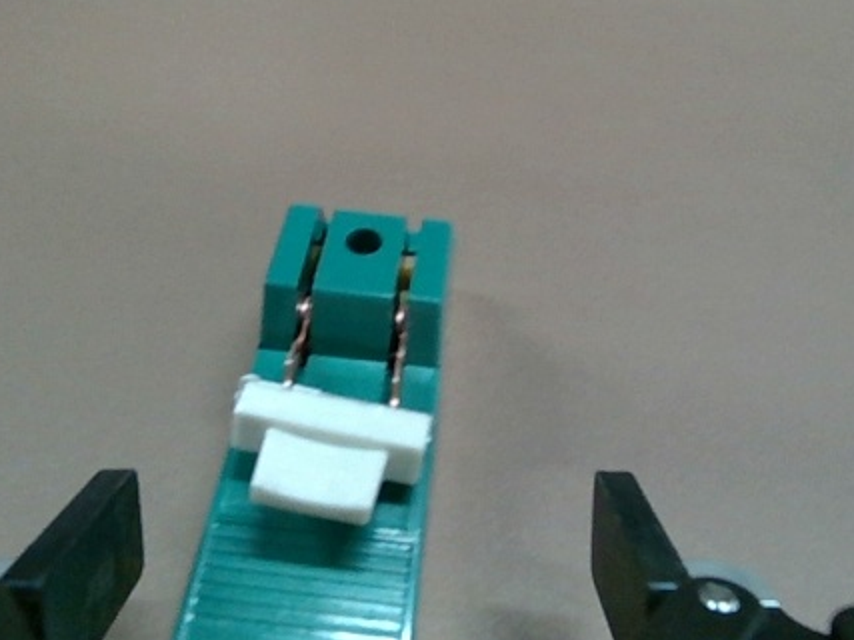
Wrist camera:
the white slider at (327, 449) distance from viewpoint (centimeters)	14.8
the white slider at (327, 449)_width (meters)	0.023
